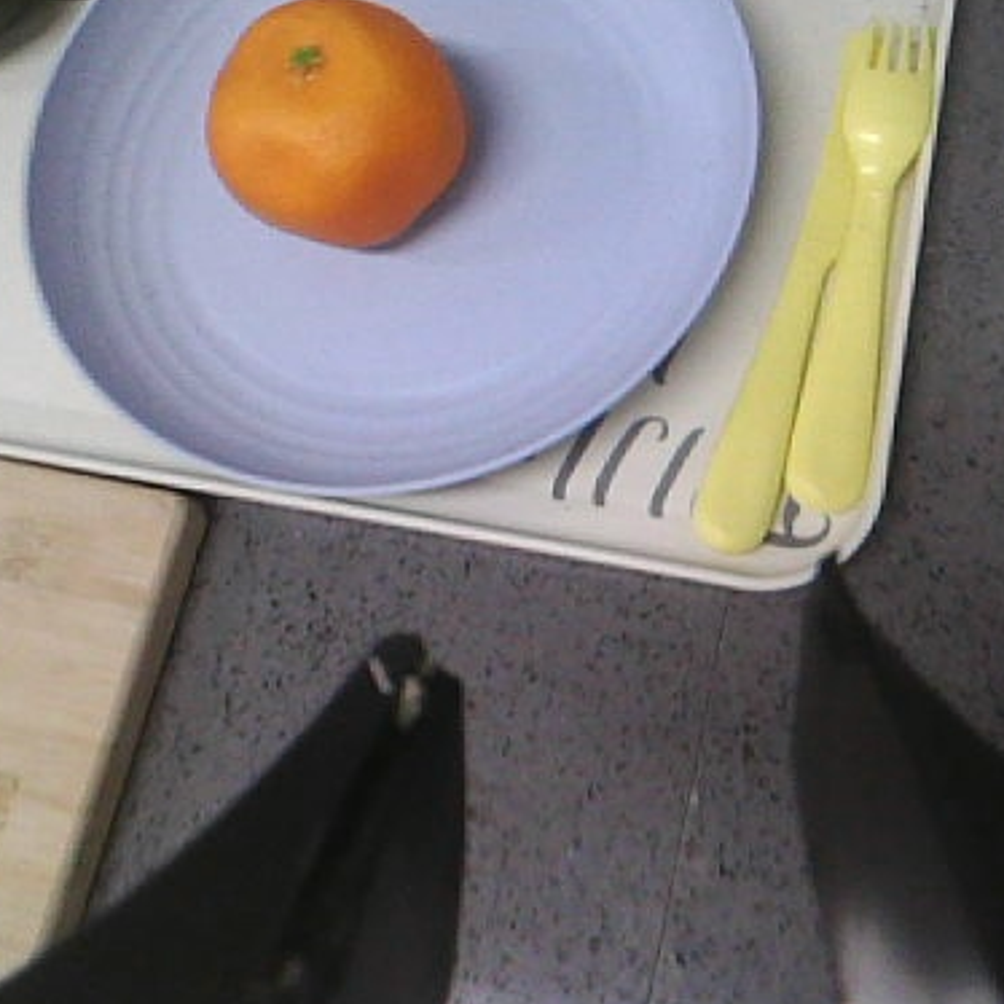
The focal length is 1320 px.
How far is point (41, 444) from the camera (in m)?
0.41
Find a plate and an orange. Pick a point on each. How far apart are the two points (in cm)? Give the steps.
Plate: pixel (422, 363), depth ≈ 40.2 cm
Orange: pixel (339, 111), depth ≈ 36.1 cm
Offset in the image plane ≈ 7.1 cm
Depth offset = 40.2 − 36.1 = 4.1 cm
Straight-line distance = √(offset in the image plane² + depth offset²) = √(7.1² + 4.1²) = 8.2 cm
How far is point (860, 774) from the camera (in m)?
0.09
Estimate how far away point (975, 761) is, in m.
0.09
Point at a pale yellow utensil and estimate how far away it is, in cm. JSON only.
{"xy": [887, 103], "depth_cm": 39.4}
